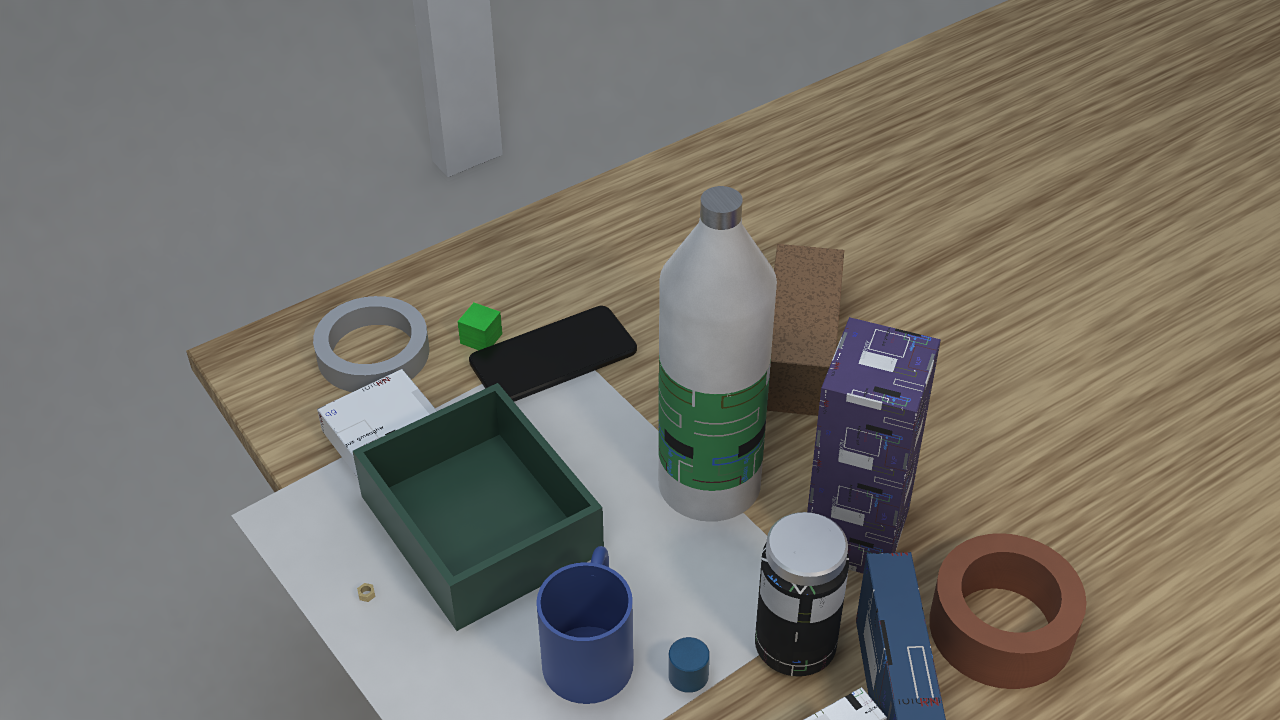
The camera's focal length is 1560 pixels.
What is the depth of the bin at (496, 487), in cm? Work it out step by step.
Actual size ≈ 14.8 cm
Edges: (403, 553), (552, 448)
Size in pixels = √((552 - 403)² + (553 - 448)²) = 182 px
Distance from the camera = focal length · actual size / size in pixels = 1560 · 14.8 / 182 = 126.9 cm
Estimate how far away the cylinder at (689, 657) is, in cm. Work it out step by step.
Actual size ≈ 4.1 cm
Edges: (689, 637), (689, 692)
Size in pixels = 692 - 637 = 55 px
Distance from the camera = focal length · actual size / size in pixels = 1560 · 4.1 / 55 = 116.3 cm
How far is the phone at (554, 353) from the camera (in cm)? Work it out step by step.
Actual size ≈ 14.4 cm
Edges: (481, 381), (623, 328)
Size in pixels = √((623 - 481)² + (381 - 328)²) = 152 px
Distance from the camera = focal length · actual size / size in pixels = 1560 · 14.4 / 152 = 147.8 cm
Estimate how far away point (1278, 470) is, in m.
1.344
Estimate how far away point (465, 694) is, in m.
1.188
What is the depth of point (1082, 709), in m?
1.178
